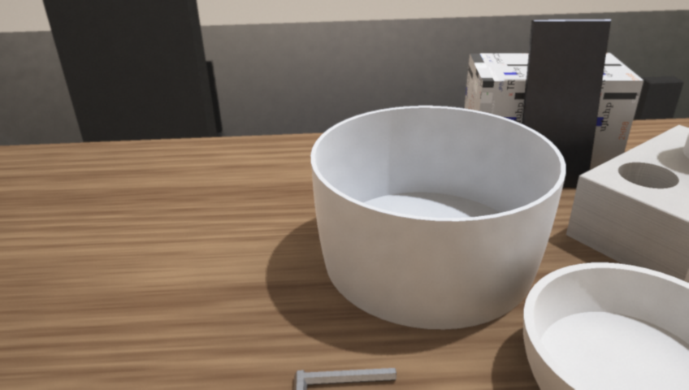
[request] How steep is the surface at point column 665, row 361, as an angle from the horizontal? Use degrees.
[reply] 0
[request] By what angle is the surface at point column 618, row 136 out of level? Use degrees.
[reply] 90
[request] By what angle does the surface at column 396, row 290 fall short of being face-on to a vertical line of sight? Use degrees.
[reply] 85
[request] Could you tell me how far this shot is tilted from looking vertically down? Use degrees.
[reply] 59
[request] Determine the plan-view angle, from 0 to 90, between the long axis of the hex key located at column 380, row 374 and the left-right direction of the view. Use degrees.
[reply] 3
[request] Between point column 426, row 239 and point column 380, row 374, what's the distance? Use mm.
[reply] 57
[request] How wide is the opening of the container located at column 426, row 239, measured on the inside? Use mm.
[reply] 114
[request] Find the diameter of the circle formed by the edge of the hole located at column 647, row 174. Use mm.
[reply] 29
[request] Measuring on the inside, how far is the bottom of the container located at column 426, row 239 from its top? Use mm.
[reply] 53
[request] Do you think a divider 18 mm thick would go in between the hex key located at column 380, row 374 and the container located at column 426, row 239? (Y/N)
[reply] Y
